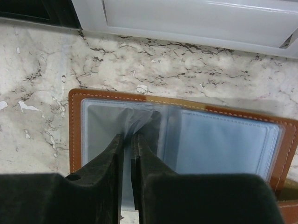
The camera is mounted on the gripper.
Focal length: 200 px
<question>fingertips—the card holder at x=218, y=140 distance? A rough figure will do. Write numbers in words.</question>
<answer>Seven centimetres</answer>
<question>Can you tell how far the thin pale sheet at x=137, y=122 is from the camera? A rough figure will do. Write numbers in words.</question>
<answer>Fifteen centimetres</answer>
